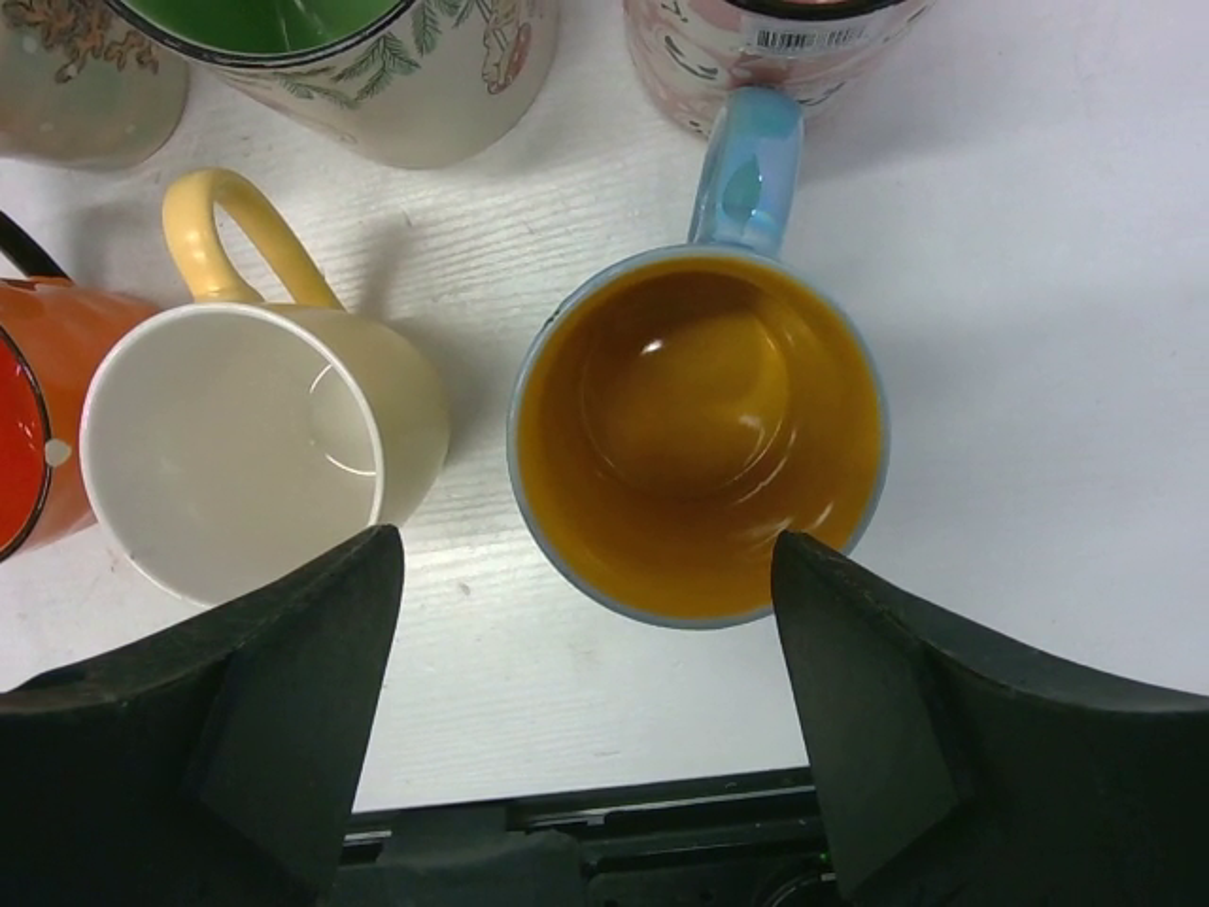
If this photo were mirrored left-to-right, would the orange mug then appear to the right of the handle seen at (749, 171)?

Yes.

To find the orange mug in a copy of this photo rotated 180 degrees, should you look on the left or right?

Right.

